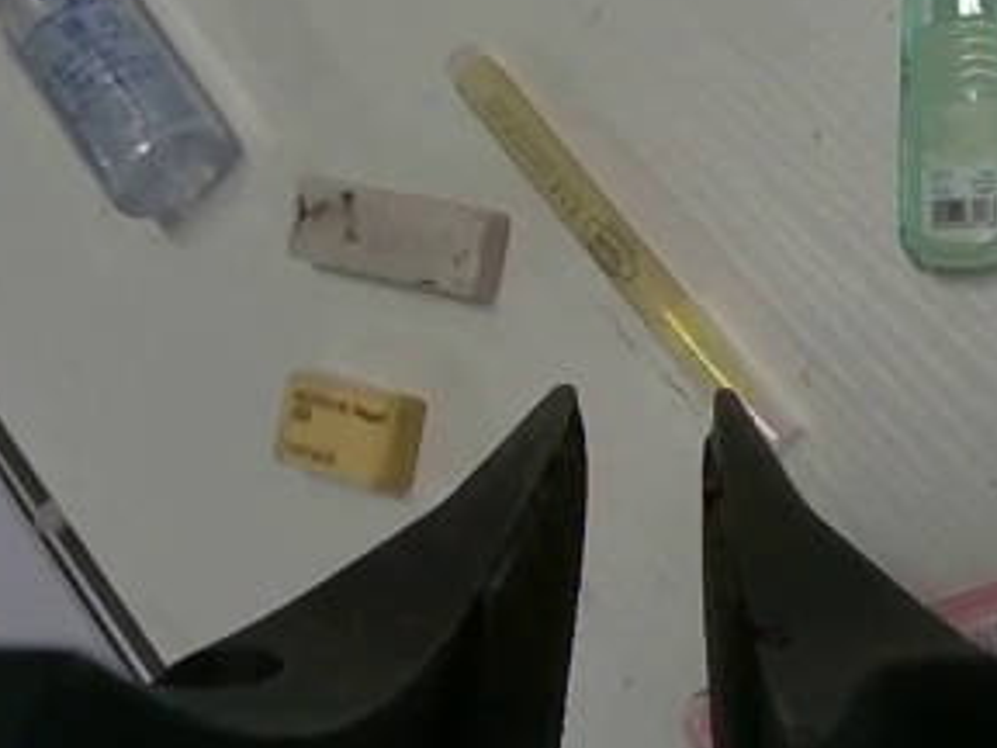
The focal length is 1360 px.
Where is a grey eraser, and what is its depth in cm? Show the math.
Pixel: (399, 240)
Endpoints: (387, 286), (408, 195)
Size in the image = √((408 - 387)² + (286 - 195)²) = 93 px
True size ≈ 2.2 cm
Distance from the camera = focal length × true size / size in the image = 1360 × 2.2 / 93 = 32.2 cm
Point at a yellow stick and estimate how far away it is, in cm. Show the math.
Pixel: (624, 233)
Endpoints: (458, 57), (777, 441)
Size in the image = √((777 - 458)² + (441 - 57)²) = 499 px
True size ≈ 11.8 cm
Distance from the camera = focal length × true size / size in the image = 1360 × 11.8 / 499 = 32.2 cm
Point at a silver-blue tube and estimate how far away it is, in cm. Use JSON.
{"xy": [95, 60], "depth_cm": 33.6}
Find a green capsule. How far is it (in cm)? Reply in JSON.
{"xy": [964, 60], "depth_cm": 26.6}
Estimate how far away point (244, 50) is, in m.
0.35
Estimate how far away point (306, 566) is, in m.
0.34
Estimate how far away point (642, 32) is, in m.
0.31
